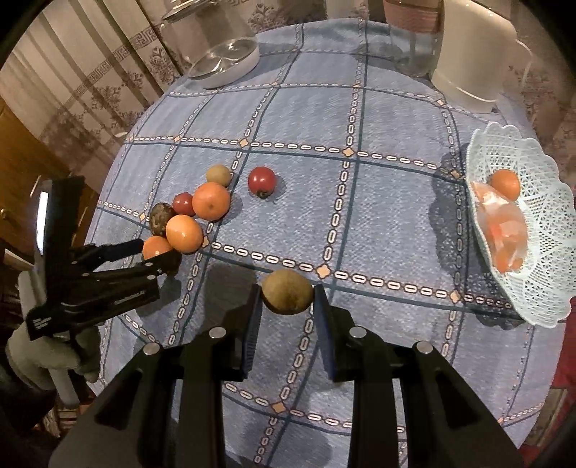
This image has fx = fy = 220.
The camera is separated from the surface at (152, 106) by 34.1cm.
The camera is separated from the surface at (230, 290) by 20.3cm.
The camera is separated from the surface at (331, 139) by 23.1cm.
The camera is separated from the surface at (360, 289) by 17.6cm.
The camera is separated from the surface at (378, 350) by 6.3cm.
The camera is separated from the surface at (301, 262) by 19.6cm.
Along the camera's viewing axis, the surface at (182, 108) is 32.6cm out.
